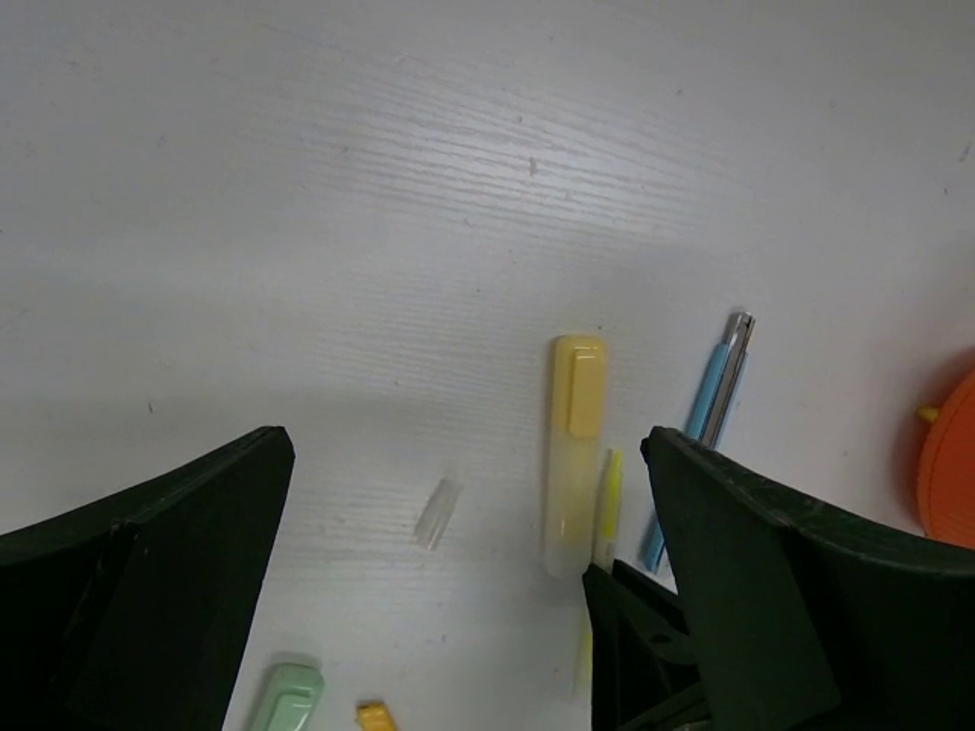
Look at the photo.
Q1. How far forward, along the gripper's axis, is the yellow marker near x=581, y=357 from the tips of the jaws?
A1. 9.1 cm

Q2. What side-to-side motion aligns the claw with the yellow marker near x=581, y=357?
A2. right by 4.6 cm

